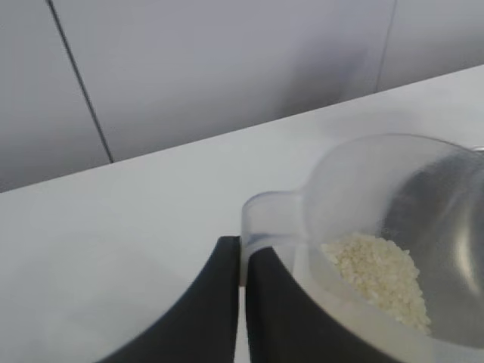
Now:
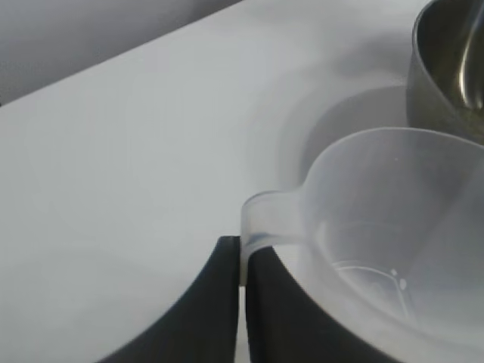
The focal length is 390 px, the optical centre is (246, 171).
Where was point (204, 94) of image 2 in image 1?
[256, 157]
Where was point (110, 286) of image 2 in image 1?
[109, 303]
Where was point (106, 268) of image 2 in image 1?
[113, 287]
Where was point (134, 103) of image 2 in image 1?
[197, 155]
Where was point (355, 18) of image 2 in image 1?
[444, 103]
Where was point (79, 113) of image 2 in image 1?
[154, 156]
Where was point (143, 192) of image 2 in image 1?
[168, 233]
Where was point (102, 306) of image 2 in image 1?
[97, 317]
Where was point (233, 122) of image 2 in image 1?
[268, 188]
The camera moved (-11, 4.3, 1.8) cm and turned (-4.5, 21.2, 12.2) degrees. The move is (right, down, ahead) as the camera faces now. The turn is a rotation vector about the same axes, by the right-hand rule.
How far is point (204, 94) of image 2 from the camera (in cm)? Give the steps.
Match in image 1: (256, 157)
Lens distortion: small
Corrected for the turn = (256, 157) rotated by (4.5, -21.2, -12.2) degrees = (100, 138)
Shift in x = 100 - 204 = -104 px
Pixels from centre = 100 - 246 = -146 px
Depth = (focal length · move right - pixels from centre · move ahead) / shift = (390 · (-11) - (-146) · 1.8) / (-104) = (-4290 - (-262.8)) / (-104) = -4027.2 / (-104) = 38.7 cm
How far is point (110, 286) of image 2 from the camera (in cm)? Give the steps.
Match in image 1: (109, 303)
Lens distortion: small
Corrected for the turn = (109, 303) rotated by (4.5, -21.2, -12.2) degrees = (-41, 342)
Shift in x = -41 - 110 = -151 px
Pixels from centre = -41 - 246 = -287 px
Depth = (focal length · move right - pixels from centre · move ahead) / shift = (390 · (-11) - (-287) · 1.8) / (-151) = (-4290 - (-516.6)) / (-151) = -3773.4 / (-151) = 25.0 cm
